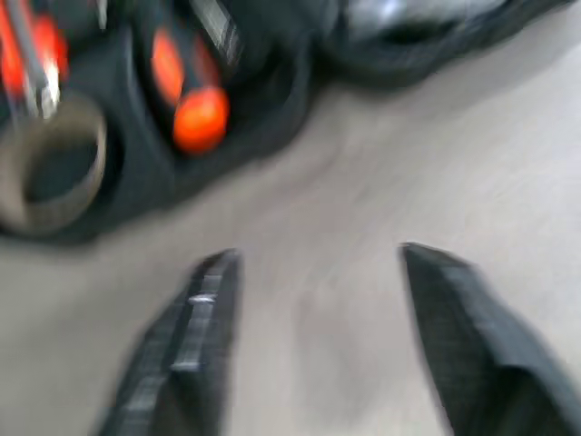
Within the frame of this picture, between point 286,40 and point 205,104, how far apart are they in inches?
1.73

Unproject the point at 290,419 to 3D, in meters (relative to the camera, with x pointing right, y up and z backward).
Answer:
(0.002, -0.067, -0.119)

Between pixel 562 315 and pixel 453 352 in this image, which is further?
pixel 562 315

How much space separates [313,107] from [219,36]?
5.2cm

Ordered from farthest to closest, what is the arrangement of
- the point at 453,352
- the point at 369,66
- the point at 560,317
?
the point at 369,66 → the point at 560,317 → the point at 453,352

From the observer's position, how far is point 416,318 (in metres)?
0.090

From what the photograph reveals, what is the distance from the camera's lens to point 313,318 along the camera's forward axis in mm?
129

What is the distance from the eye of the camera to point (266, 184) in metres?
0.147

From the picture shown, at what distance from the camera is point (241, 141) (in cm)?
13.9

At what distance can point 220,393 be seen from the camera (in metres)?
0.073

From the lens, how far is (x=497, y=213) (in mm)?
130

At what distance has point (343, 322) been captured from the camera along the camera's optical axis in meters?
0.128

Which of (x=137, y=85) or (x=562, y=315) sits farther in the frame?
(x=137, y=85)

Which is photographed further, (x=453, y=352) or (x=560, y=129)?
(x=560, y=129)

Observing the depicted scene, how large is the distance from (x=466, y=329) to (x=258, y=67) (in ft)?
0.414

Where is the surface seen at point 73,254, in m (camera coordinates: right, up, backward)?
(-0.092, -0.016, -0.154)

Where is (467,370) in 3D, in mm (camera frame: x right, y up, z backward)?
(33, -28, -65)

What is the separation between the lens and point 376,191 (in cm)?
14.1

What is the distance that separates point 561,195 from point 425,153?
50mm

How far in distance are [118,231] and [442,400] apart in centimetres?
13.4

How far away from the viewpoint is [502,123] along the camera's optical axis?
14.2 centimetres

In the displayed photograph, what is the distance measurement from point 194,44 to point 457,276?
0.461 ft

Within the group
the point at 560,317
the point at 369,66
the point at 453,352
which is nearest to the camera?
the point at 453,352
